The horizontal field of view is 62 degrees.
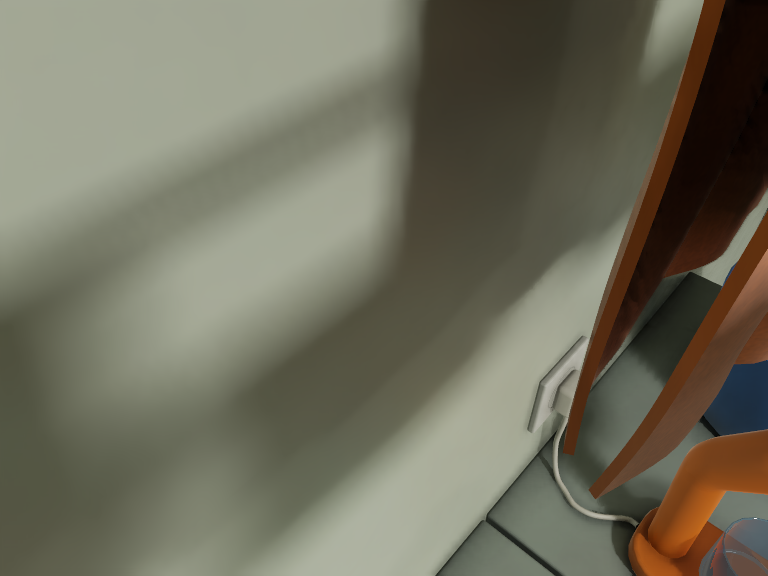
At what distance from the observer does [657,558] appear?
667mm

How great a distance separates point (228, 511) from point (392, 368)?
114mm

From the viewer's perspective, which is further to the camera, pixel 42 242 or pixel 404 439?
pixel 404 439

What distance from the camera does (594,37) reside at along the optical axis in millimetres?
353

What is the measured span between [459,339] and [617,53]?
0.652 ft

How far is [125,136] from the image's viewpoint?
6.62 inches

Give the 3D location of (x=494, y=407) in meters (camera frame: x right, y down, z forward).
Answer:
(0.094, 0.102, 0.551)

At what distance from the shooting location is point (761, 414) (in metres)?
0.72

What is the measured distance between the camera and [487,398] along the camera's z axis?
0.52 metres

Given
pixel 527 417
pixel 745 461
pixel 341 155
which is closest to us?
pixel 341 155

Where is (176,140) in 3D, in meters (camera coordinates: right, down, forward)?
(-0.058, -0.041, 0.181)

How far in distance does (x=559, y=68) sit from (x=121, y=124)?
0.810 ft

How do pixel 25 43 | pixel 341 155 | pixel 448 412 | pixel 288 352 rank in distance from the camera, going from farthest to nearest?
pixel 448 412, pixel 288 352, pixel 341 155, pixel 25 43

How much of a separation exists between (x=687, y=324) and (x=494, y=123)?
745mm

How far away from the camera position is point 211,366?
0.24 meters

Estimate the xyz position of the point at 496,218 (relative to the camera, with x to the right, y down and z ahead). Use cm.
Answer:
(6.4, -4.0, 36.9)

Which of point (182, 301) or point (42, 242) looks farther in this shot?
point (182, 301)

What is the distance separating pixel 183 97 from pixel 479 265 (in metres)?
0.24

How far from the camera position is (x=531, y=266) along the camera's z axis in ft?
1.48

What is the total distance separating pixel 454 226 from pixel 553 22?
0.11m

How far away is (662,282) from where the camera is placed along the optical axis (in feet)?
2.90

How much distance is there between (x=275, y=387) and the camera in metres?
0.28

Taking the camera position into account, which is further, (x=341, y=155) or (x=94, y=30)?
(x=341, y=155)
